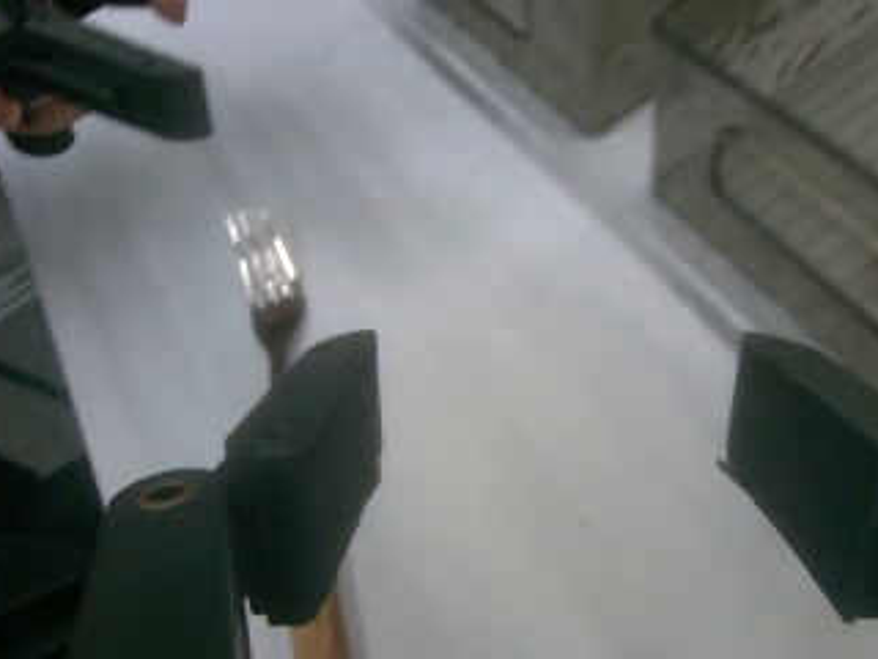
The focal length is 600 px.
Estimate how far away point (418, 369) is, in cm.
22.6
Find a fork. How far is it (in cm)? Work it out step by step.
Pixel: (273, 289)
Edges: (248, 298), (299, 285)
Span in the image = √((299 − 248)² + (298 − 285)²) = 53 px
Physical span ≈ 2.2 cm
Depth = focal length × physical span / span in the image = 600 × 2.2 / 53 = 24.9 cm
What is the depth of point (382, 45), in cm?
30.7
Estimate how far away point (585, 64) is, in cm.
22.3
